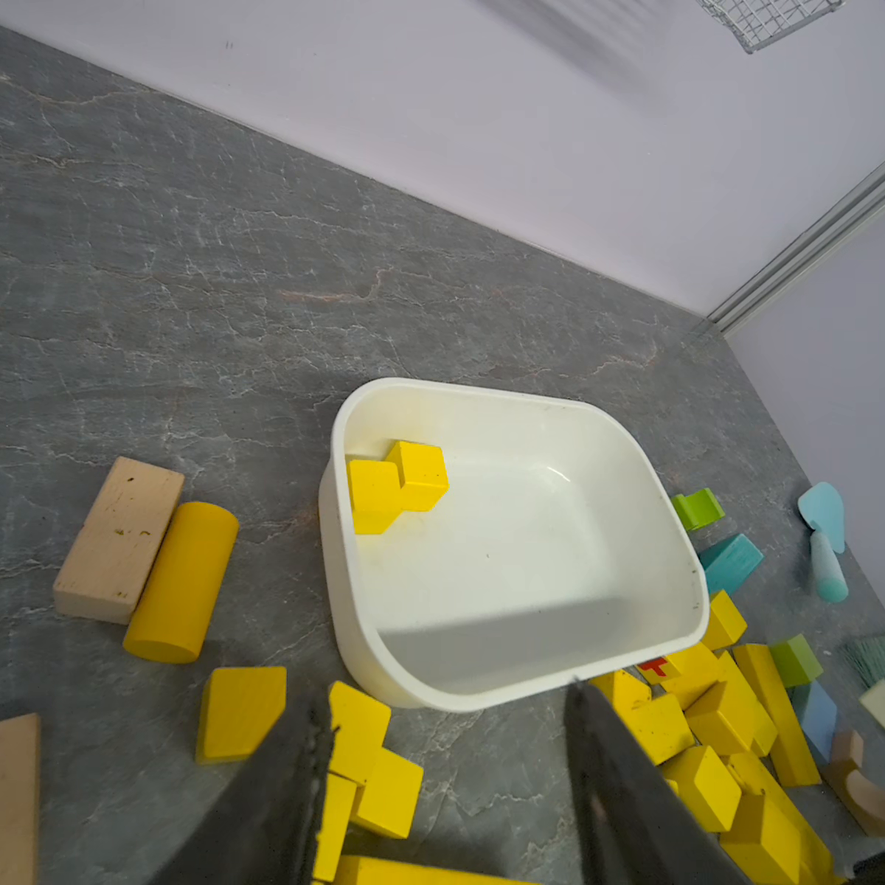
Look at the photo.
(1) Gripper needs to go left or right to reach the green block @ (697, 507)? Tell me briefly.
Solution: It's right for the green block @ (697, 507).
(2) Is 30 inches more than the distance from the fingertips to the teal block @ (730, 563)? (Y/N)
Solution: Y
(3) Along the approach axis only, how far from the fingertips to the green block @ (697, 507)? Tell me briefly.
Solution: About 12.7 inches.
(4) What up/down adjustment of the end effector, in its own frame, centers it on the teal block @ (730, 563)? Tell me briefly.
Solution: Shift 7.7 inches down.
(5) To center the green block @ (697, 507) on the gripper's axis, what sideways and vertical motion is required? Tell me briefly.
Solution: It's 9.6 inches to the right and 7.0 inches down.
